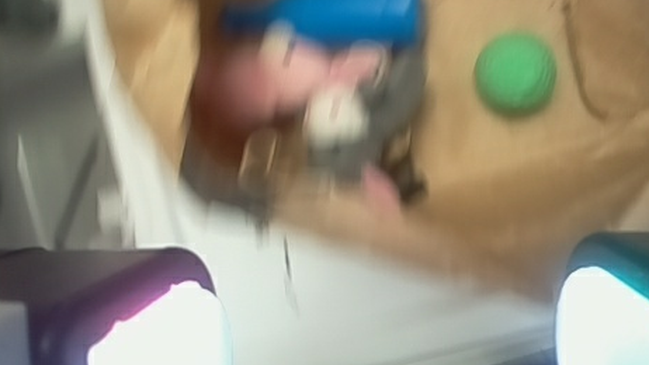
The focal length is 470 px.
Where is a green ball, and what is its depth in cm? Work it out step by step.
Location: (517, 65)
Endpoints: (515, 32), (515, 114)
Size in pixels = 114 - 32 = 82 px
Physical size ≈ 4.5 cm
Distance = focal length · physical size / size in pixels = 470 · 4.5 / 82 = 25.8 cm
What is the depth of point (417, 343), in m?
0.25
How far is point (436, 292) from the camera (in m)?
0.25
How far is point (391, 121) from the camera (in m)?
0.22
